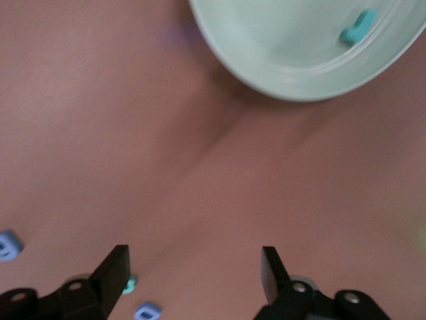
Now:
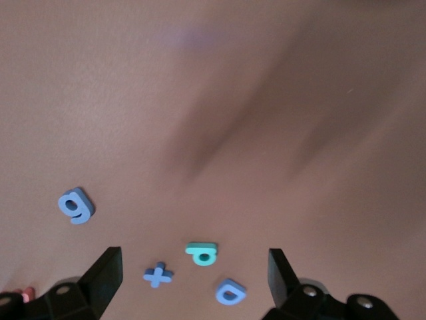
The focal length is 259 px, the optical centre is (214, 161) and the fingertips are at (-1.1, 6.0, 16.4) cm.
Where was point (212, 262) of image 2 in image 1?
[131, 291]
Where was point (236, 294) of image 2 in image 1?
[151, 314]
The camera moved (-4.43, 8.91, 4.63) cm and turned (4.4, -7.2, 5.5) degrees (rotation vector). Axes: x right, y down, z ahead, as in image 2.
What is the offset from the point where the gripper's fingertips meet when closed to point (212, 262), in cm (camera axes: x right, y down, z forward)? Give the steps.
In image 1: (131, 291)
Lens distortion: small
With the camera's turn undone = (131, 291) rotated by (-4.4, 7.2, -5.5) degrees = (177, 319)
Disparity in y = 319 - 262 = 57 px
Pixels from centre = 319 - 161 = 158 px
Depth = (focal length * move down - pixels from centre * move ahead) / disparity = (259 * 8.91 - 158 * 4.63) / 57 = (2307.69 - 731.54) / 57 = 1576.15 / 57 = 27.7 cm
Right of the camera = (x - centre x) * depth / focal length = (212 - 214) * 27.7 / 259 = -0.2 cm
Down from the camera = (y - centre y) * depth / focal length = (262 - 161) * 27.7 / 259 = 10.8 cm
Offset = (right, down, depth) - fingertips = (-0.2, 10.8, 27.7) - (-1.1, 6.0, 16.4) = (0.9, 4.8, 11.3) cm
Between the fingers? no
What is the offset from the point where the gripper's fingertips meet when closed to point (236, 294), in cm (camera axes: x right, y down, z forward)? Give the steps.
In image 1: (151, 314)
Lens distortion: small
With the camera's turn undone = (151, 314) rotated by (-4.4, 7.2, -5.5) degrees = (199, 343)
Disparity in y = 343 - 294 = 49 px
Pixels from centre = 343 - 161 = 182 px
Depth = (focal length * move down - pixels from centre * move ahead) / disparity = (259 * 8.91 - 182 * 4.63) / 49 = (2307.69 - 842.66) / 49 = 1465.03 / 49 = 29.9 cm
Right of the camera ~ 2.6 cm
Down from the camera ~ 15.5 cm
Offset = (right, down, depth) - fingertips = (2.6, 15.5, 29.9) - (-1.1, 6.0, 16.4) = (3.7, 9.5, 13.5) cm
Between the fingers? no
